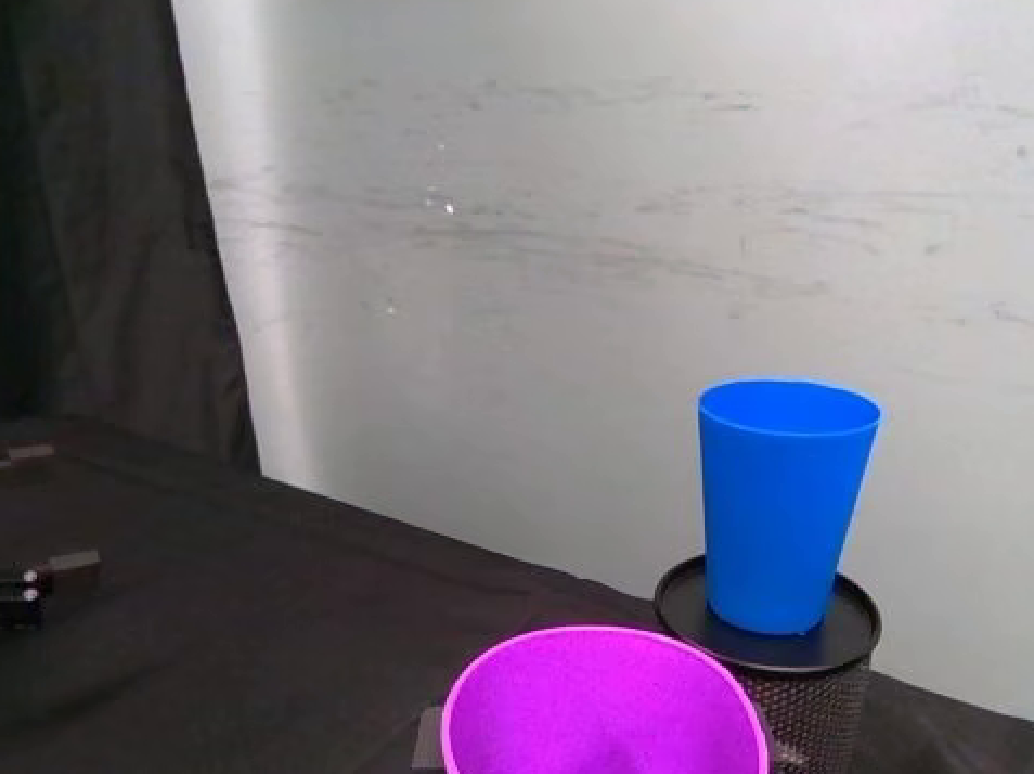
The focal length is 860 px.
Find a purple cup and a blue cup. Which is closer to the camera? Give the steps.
Purple cup: pixel (605, 751), depth ≈ 16.3 cm
Blue cup: pixel (783, 445), depth ≈ 27.6 cm
Comparison: 16.3 < 27.6
Closer to the camera: purple cup
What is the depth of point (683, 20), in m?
0.679
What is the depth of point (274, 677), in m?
0.444
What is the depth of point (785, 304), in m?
0.709
